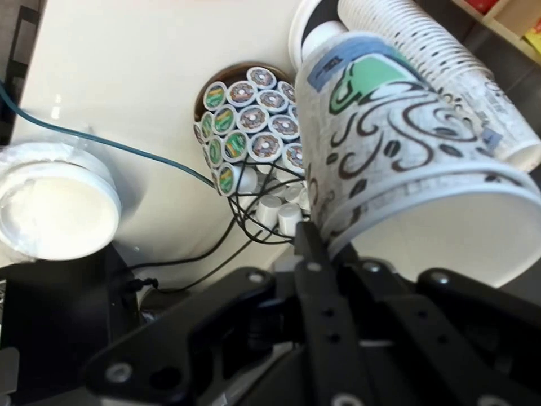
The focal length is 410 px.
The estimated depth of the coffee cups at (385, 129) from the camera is 152 millimetres.
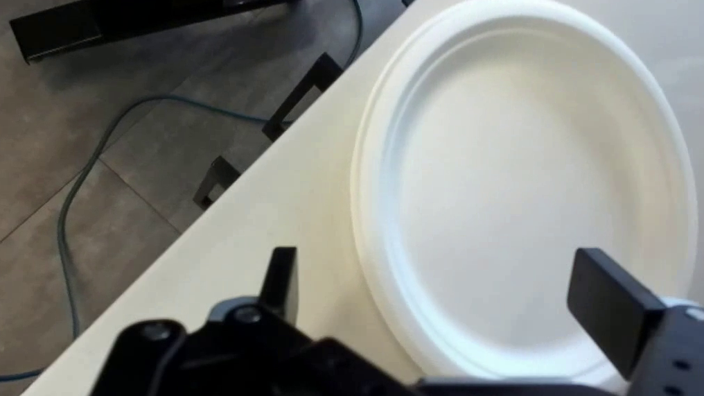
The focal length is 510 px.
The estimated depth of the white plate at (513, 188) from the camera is 293 millimetres.
